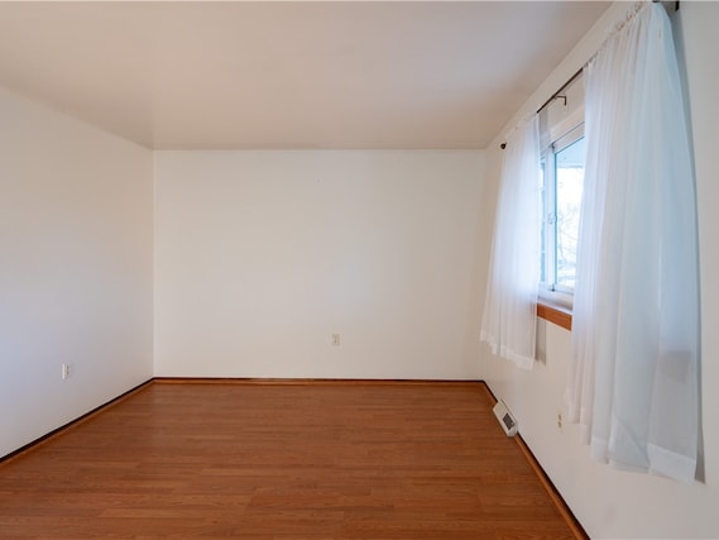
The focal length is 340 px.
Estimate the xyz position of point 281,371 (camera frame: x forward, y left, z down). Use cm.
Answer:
(336, 79, 100)

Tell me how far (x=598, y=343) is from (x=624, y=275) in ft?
0.86

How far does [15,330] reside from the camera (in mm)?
2036

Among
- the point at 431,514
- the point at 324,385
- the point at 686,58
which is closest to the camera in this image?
the point at 686,58

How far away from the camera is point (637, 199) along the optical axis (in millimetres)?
1074

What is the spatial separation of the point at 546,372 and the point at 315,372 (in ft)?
6.83

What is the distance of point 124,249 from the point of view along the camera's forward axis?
9.57ft

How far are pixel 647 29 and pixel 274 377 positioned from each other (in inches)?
133

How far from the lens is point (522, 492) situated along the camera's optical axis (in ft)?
6.11

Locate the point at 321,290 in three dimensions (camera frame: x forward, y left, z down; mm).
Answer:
(3358, 385, 198)

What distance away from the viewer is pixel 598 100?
1.40 meters

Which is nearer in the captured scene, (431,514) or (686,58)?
(686,58)

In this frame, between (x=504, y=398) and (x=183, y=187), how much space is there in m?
3.42

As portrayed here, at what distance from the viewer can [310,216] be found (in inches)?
131

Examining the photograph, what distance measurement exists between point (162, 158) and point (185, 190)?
38 cm

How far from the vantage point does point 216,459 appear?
2072 millimetres

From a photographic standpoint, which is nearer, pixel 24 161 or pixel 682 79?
pixel 682 79

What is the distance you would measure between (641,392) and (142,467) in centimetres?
246

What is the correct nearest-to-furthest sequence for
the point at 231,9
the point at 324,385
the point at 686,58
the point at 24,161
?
the point at 686,58, the point at 231,9, the point at 24,161, the point at 324,385

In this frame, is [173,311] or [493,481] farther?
[173,311]

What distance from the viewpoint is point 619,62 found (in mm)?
1256

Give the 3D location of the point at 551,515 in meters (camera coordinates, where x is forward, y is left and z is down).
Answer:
(1.72, -0.93, 1.19)

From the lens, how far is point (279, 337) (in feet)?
11.0
